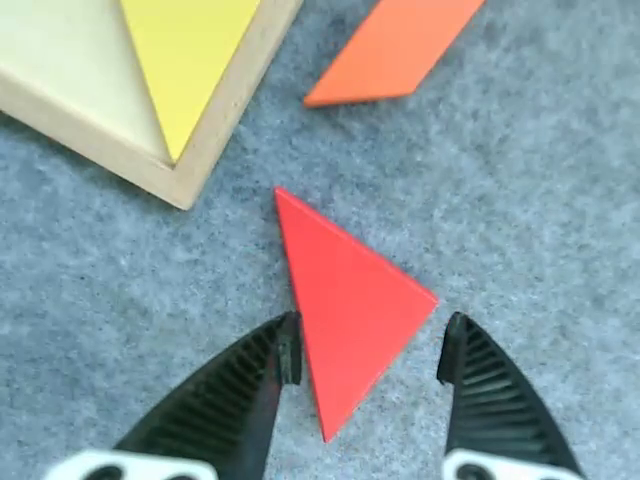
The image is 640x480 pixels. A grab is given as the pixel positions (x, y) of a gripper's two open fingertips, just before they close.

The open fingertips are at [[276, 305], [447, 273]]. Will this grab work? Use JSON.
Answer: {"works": true}

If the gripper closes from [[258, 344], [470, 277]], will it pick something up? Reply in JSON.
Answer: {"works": true}

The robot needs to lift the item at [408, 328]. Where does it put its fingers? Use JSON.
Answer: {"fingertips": [[270, 319], [460, 286]]}

